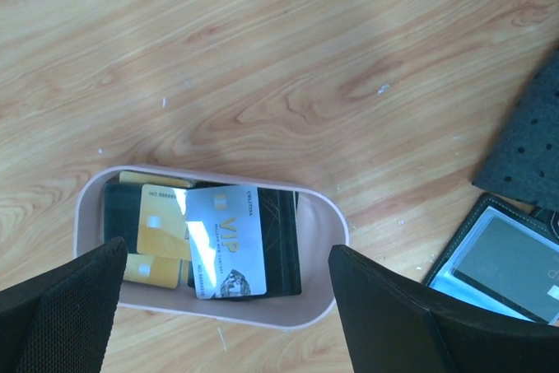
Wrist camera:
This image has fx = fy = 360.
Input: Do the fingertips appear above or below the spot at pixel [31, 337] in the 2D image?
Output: above
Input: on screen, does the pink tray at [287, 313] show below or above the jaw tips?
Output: below
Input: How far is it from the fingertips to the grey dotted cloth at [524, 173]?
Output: 0.227 m
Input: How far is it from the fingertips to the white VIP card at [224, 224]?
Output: 0.115 m
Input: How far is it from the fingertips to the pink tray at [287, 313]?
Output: 0.138 m
